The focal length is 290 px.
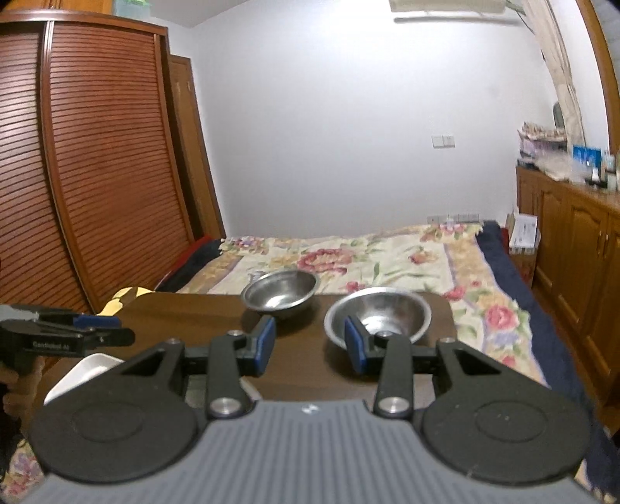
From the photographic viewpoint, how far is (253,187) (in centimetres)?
236.9

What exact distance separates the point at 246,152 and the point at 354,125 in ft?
3.058

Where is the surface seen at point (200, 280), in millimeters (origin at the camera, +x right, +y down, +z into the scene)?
(-504, 113, 1226)

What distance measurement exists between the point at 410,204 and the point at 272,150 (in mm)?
1167

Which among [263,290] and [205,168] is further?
[205,168]

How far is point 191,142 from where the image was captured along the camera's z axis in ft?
6.992

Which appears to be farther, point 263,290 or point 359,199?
point 359,199

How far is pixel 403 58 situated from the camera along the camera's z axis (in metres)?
1.629

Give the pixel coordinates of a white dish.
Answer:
(87,374)

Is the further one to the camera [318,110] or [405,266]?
[318,110]

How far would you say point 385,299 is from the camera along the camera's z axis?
0.381 m

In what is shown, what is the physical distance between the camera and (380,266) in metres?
1.129

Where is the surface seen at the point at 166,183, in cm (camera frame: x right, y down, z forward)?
(-74.2, -36.6, 129.4)

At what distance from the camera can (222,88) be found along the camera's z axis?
81.97 inches

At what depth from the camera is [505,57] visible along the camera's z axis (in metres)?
1.355

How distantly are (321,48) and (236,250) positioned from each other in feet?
5.334

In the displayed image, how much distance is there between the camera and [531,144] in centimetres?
139.4

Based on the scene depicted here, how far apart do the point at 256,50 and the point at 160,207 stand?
1.598 m
